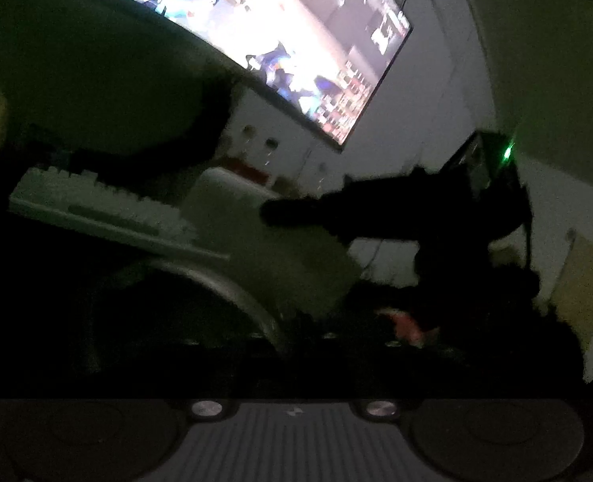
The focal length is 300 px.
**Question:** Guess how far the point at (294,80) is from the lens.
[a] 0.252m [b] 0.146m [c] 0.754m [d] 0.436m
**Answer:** d

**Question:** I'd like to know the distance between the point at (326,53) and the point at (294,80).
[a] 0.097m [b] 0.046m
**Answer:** a

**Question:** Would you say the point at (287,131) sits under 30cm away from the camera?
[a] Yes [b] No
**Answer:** b

